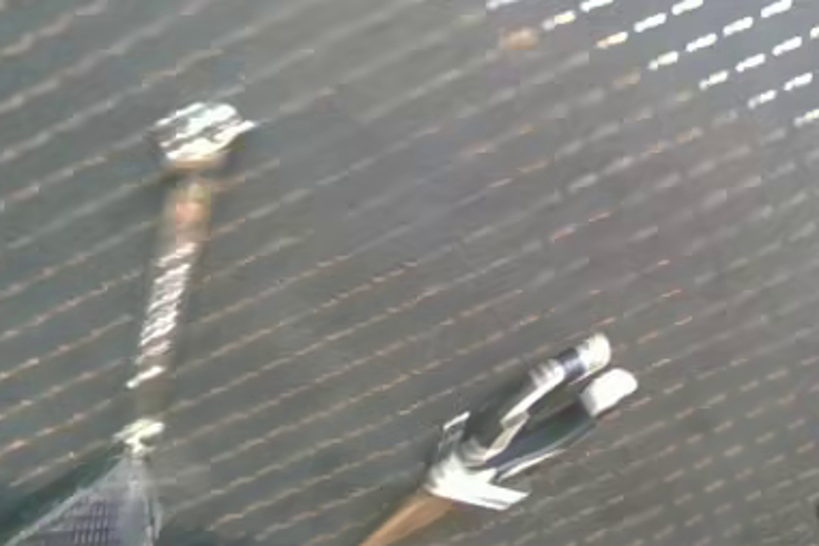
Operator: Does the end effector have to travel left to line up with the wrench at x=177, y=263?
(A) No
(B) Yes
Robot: (B) Yes
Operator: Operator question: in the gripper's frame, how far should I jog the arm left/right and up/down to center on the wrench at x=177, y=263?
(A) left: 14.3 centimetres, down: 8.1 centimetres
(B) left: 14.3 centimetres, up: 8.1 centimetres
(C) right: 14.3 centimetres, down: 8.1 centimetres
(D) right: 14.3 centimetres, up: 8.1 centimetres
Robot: (A) left: 14.3 centimetres, down: 8.1 centimetres
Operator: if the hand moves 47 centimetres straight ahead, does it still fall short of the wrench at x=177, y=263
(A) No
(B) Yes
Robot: (A) No
